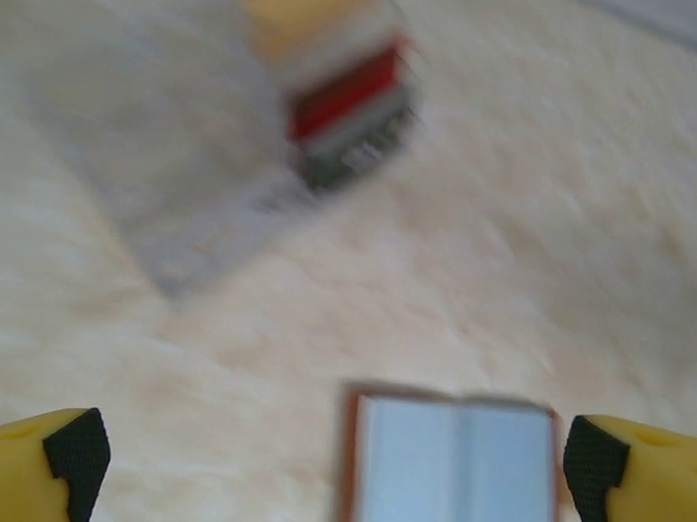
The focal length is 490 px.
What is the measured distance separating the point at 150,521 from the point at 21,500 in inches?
8.27

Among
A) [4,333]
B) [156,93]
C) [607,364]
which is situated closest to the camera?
[4,333]

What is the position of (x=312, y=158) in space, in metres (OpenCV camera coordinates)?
(-0.020, -0.056, 0.268)

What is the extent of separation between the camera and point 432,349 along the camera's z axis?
32.4 cm

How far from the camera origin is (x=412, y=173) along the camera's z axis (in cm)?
35.2

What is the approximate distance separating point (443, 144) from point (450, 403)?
7.36 inches

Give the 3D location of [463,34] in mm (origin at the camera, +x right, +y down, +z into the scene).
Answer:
(95, -187, 401)

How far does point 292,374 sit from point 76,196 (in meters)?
0.161

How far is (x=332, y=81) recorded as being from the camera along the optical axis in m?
0.259

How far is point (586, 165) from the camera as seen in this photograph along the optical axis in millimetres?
413

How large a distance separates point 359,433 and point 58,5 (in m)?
0.321

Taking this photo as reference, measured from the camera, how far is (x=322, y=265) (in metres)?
0.312

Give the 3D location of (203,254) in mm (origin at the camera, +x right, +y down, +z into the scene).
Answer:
(-84, -4, 281)

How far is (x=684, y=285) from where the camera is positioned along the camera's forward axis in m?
0.419

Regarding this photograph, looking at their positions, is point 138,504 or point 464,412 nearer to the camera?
point 138,504

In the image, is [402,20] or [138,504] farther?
[402,20]

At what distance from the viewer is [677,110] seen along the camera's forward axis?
0.472 meters

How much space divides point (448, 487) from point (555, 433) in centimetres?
9.1

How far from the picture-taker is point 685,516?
0.066 metres

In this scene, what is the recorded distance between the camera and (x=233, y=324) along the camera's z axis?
0.932 feet

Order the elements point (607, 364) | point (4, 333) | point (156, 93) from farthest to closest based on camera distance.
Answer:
point (607, 364) → point (156, 93) → point (4, 333)

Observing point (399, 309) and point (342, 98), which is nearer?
point (342, 98)

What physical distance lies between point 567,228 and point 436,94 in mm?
148
